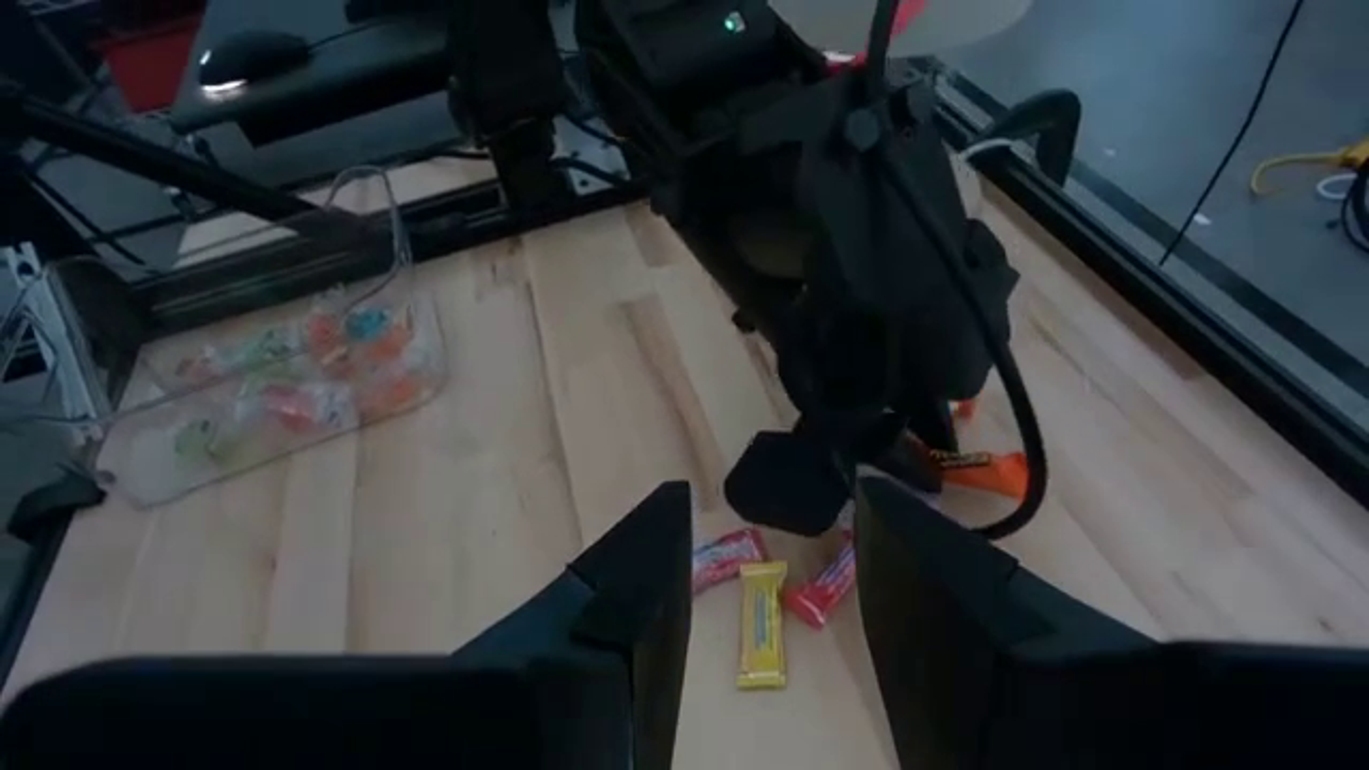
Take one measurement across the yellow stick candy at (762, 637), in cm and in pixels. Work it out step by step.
Physical size ≈ 6.0 cm
Opposite edges: (762, 563), (762, 687)
Size in the image = 687 − 563 = 124 px
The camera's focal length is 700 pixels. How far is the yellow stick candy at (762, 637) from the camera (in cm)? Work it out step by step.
Depth = focal length × physical size ÷ size in the image = 700 × 6.0 ÷ 124 = 33.9 cm
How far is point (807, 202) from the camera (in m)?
0.22
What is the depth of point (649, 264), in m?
0.56
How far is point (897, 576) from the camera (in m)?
0.08
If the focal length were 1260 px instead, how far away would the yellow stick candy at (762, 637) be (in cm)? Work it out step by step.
Depth = focal length × physical size ÷ size in the image = 1260 × 6.0 ÷ 124 = 61.0 cm
